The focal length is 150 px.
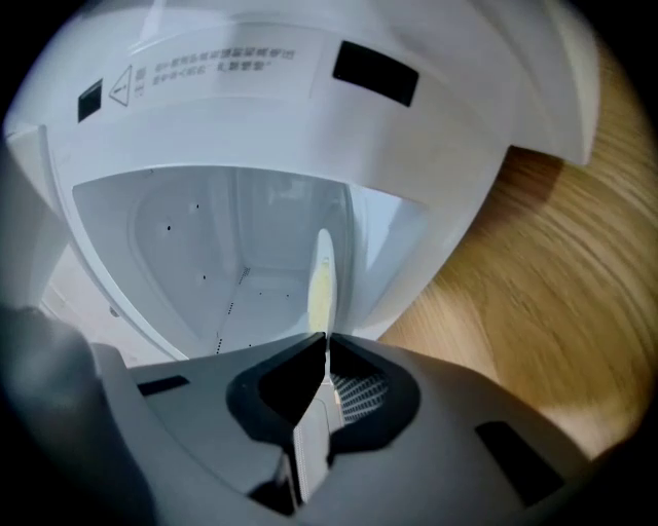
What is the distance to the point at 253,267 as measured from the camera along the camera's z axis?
16.50 inches

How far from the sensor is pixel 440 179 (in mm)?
62

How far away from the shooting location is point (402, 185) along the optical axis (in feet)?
0.22

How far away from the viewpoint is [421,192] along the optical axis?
67mm
